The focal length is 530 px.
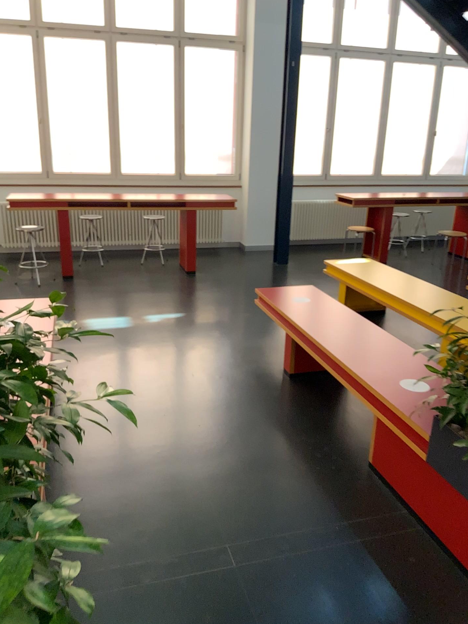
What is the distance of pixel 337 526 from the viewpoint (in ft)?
7.49

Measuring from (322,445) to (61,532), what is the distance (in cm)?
206

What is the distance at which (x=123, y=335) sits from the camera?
4.24m

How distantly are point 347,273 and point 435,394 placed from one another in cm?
278

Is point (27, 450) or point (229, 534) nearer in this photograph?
point (27, 450)

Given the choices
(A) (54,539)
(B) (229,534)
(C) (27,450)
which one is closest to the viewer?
(A) (54,539)

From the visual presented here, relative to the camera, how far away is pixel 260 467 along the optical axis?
2659 mm

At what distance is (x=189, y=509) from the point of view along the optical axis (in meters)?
2.34

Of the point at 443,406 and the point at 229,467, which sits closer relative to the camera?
the point at 443,406

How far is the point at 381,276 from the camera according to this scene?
4.70 metres

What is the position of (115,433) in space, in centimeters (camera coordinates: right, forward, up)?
(-65, 289, -67)

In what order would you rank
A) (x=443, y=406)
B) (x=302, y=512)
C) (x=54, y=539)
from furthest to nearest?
1. (x=302, y=512)
2. (x=443, y=406)
3. (x=54, y=539)

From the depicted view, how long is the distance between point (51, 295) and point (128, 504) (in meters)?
1.24

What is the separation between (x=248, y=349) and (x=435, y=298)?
1461 mm

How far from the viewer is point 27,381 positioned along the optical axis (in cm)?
114

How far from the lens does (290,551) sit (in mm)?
2136

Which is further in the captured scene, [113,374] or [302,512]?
[113,374]

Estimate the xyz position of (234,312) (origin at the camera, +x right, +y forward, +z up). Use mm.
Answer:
(0, 4883, -10)

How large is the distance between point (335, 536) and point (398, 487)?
418mm

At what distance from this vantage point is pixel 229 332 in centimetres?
441

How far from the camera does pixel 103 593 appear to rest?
189 cm

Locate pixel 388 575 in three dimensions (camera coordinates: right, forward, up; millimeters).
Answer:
(594, 2034, -1013)

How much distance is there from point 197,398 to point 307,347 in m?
0.77
